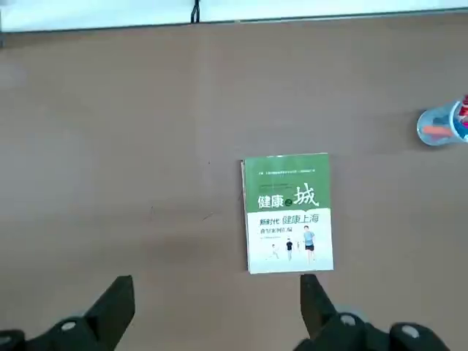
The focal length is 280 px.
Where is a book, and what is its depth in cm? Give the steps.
Pixel: (287, 188)
Edge pixels: (285, 156), (290, 271)
Size in pixels = √((290 − 285)² + (271 − 156)²) = 115 px
True size ≈ 23.8 cm
Distance from the camera = focal length × true size / size in pixels = 280 × 23.8 / 115 = 57.9 cm
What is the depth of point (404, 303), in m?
0.63
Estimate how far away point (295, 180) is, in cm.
58.2
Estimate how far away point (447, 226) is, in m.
0.63
